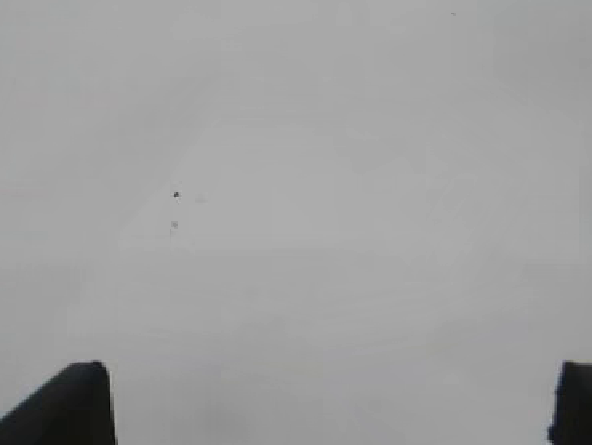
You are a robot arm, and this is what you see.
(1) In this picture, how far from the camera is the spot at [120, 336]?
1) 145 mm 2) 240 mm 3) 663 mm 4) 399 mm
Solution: 4
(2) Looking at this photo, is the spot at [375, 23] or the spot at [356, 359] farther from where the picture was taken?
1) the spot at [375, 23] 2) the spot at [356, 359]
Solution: 1
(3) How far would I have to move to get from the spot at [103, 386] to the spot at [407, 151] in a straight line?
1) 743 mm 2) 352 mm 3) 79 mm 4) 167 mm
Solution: 2
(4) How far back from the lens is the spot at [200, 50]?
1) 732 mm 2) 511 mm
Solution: 2
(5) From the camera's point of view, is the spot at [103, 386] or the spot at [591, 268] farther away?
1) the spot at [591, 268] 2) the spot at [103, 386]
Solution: 1
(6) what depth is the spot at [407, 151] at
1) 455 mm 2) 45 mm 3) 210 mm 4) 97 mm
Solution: 1
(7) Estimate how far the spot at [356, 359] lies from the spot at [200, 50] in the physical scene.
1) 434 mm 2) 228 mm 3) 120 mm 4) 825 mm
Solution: 2
